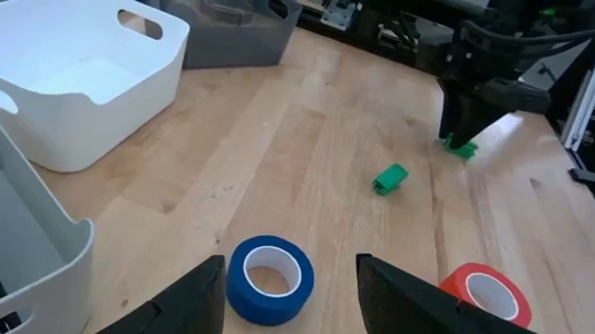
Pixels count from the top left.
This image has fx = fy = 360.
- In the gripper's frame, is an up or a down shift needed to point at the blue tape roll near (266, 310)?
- down
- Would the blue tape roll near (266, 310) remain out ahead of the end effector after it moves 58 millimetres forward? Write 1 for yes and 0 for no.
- 1
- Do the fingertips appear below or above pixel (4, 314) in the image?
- above
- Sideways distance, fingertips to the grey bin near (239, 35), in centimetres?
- left by 3.4 centimetres
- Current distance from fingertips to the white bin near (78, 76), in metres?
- 0.388 metres
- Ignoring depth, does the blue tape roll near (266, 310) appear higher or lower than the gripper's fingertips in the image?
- lower
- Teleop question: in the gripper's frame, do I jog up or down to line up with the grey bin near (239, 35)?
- up
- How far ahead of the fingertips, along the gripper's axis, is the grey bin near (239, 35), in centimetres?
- 41.1 centimetres
